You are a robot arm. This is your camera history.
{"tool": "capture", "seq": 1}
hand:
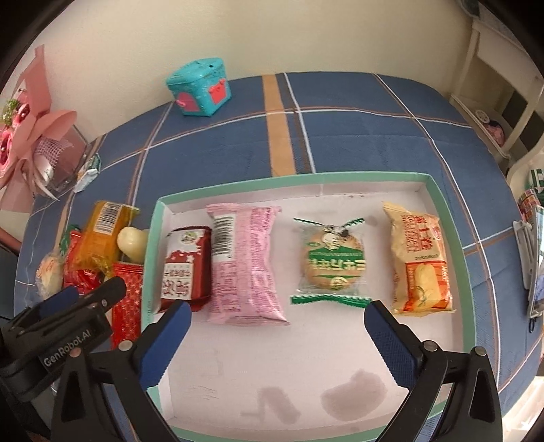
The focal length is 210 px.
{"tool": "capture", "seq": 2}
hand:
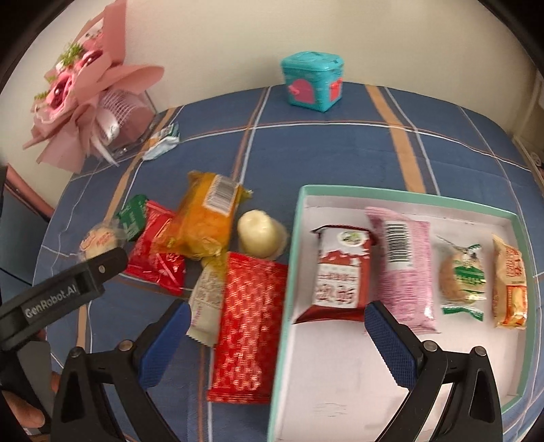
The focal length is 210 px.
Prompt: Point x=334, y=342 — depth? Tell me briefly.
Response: 5.9 in.

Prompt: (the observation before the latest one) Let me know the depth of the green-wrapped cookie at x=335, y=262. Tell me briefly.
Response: About 6.2 in.

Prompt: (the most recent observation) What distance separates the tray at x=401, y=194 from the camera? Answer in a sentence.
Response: It's about 6.5 in away.

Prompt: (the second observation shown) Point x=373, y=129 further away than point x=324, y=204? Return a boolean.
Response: true

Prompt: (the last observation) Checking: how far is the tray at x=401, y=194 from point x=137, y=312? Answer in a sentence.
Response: It's about 11.8 in.

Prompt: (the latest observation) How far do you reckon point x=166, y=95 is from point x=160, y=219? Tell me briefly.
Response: 15.2 in

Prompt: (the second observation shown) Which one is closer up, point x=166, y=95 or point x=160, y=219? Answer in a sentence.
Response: Pretty sure it's point x=160, y=219.

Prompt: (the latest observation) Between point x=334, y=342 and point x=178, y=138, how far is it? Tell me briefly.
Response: About 13.5 in.

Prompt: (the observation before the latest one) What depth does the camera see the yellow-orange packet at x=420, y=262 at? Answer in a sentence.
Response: The yellow-orange packet at x=420, y=262 sits about 5.5 in away.

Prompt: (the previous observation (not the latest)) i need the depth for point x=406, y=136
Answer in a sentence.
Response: The depth is 9.2 in.

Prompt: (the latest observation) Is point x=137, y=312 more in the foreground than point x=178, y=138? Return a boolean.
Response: true

